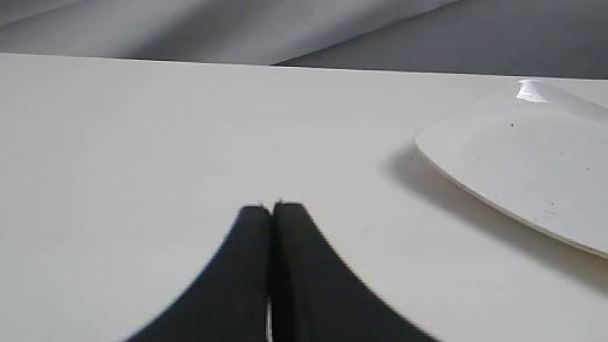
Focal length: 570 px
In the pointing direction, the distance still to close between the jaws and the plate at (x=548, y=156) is 35 cm.
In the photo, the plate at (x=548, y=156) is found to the right of the gripper.
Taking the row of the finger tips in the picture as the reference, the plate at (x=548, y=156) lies above it.
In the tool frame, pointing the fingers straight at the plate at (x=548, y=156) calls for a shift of 23 cm right and 13 cm down.
